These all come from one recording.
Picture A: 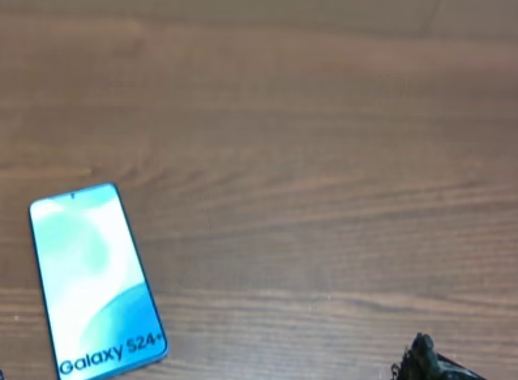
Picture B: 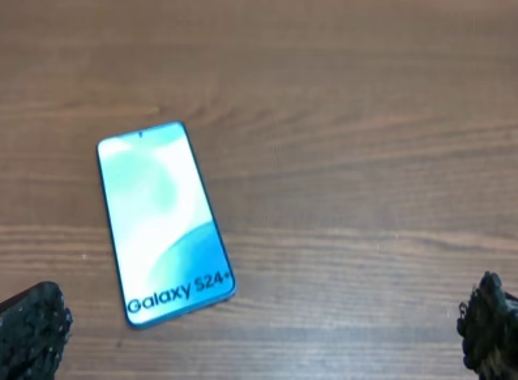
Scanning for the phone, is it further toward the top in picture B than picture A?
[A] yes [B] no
A

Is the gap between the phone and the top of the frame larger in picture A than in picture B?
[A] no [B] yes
B

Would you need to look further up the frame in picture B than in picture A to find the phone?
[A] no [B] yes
B

